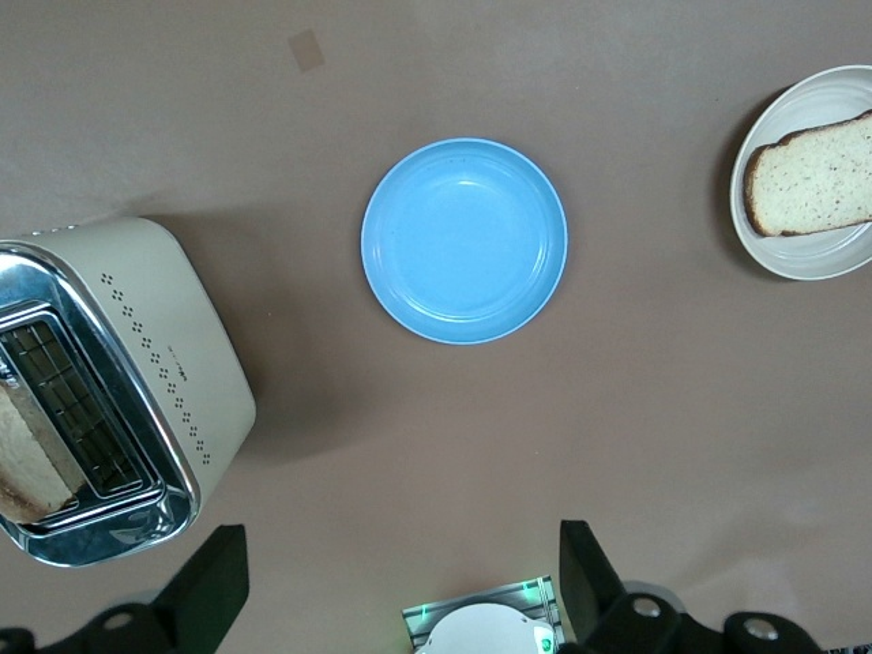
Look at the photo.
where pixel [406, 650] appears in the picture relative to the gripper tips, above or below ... Below
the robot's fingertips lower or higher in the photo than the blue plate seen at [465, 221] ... Lower
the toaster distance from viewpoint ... 14.7 in
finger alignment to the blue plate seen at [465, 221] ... Right 1.3 in; up 5.5 in
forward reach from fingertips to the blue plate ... 14.4 in
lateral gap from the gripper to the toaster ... Left 8.3 in
